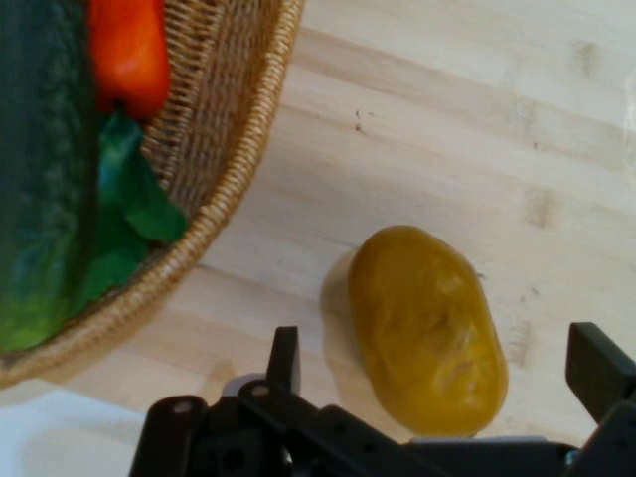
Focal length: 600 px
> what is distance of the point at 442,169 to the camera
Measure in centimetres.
About 31.1 cm
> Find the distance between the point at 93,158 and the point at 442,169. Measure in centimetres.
About 17.2 cm
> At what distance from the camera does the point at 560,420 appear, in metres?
About 0.278 m
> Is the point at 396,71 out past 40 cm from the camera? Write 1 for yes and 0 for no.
0
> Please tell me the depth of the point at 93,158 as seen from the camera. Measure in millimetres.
About 223 mm
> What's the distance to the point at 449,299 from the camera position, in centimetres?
About 23.0 cm
